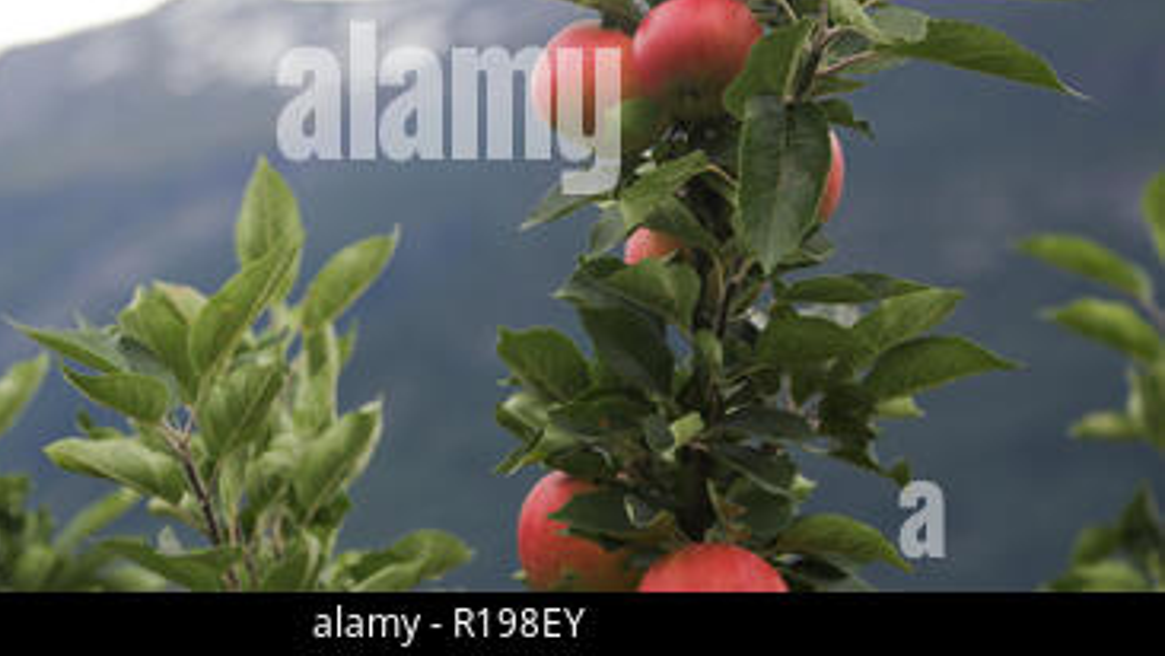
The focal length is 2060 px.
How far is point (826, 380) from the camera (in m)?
1.105
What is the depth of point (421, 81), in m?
1.162
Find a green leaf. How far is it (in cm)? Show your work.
Location: (978, 52)
Edges: (883, 46), (1077, 93)
Span in pixels = sqrt((1077 - 883)^2 + (93 - 46)^2) = 200 px
Real span ≈ 10.0 cm
Depth = focal length * real span / span in pixels = 2060 * 10.0 / 200 = 103.0 cm
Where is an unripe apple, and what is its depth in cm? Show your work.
Location: (711, 571)
Edges: (644, 574), (778, 574)
Span in pixels = 778 - 644 = 134 px
Real span ≈ 6.7 cm
Depth = focal length * real span / span in pixels = 2060 * 6.7 / 134 = 103.0 cm
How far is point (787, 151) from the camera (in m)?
1.005
